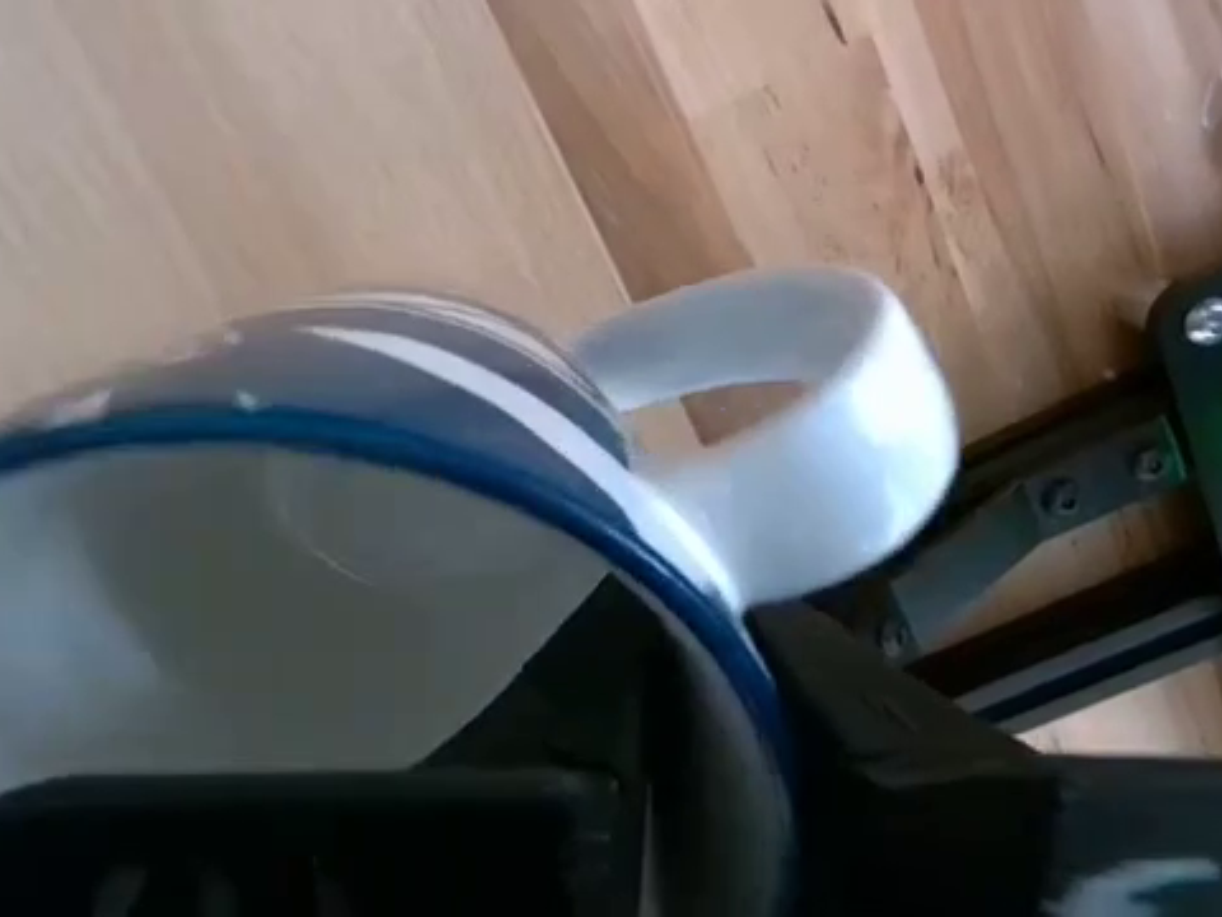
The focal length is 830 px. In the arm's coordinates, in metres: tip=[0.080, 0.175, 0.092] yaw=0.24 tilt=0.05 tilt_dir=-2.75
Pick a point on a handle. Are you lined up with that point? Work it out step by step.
Handle: at (805, 497)
Spot straight below the gripper: (695, 601)
Gap right in the image ≈ 0.012 m
Gap up in the image ≈ 0.018 m
Image right, in the arm's axes = (cos(yaw), sin(yaw)) = (cos(0.24), sin(0.24)) = (0.971, 0.238)
Image up, in the arm's axes = (-sin(yaw), cos(yaw)) = (-0.238, 0.971)
Move = gap right × image right + gap up × image up = 0.012 × (0.971, 0.238) + 0.018 × (-0.238, 0.971) = (0.007, 0.020) m
Goal = tip + move = (0.080, 0.175) + (0.007, 0.020) = (0.087, 0.195) m
Length of the move = √(0.007² + 0.020²) = 0.021 m
Lined up (within 0.02 m)? 0.021 ≥ 0.02, so no
